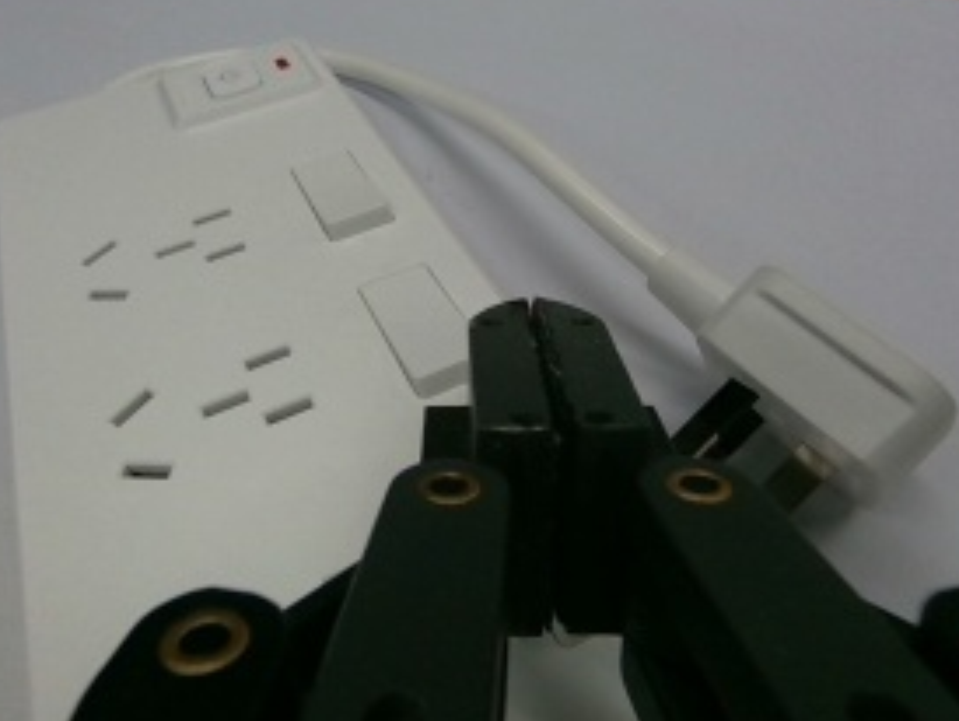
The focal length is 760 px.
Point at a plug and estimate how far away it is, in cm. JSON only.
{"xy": [855, 407], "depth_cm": 10.7}
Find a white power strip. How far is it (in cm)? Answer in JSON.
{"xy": [246, 288], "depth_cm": 14.2}
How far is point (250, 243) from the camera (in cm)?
15.1
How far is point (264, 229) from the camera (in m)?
0.153
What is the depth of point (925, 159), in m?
0.195
